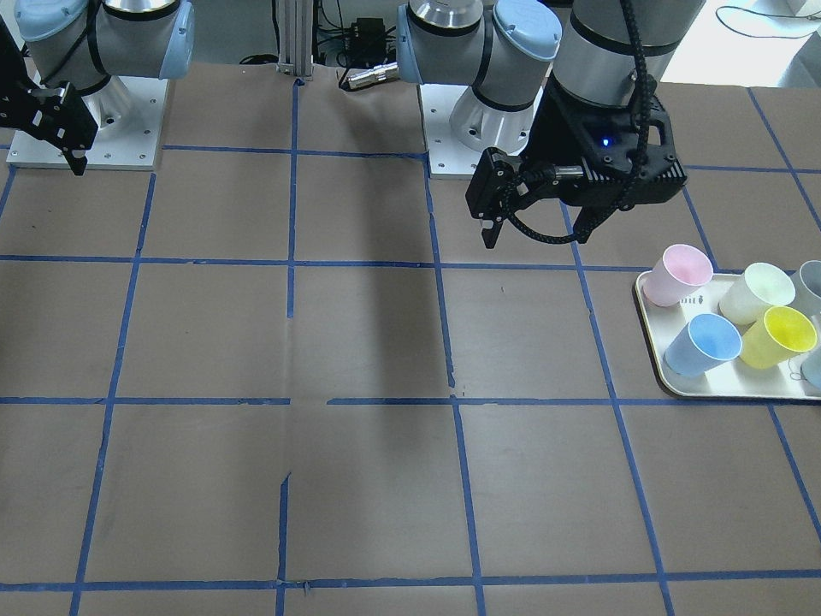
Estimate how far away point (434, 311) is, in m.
0.941
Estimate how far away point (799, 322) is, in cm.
87.5
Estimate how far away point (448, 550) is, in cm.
76.4
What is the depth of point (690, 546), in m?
0.777
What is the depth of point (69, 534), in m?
0.753
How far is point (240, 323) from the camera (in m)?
0.911
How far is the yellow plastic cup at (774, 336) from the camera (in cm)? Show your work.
Opposite edges: (764, 313), (783, 358)
True span ~ 6.9 cm
Span in pixels = sqrt((783 - 764)**2 + (358 - 313)**2) = 49 px
Focal length ~ 600 px
Distance from the camera = focal length * true span / span in pixels = 600 * 6.9 / 49 = 84.5 cm
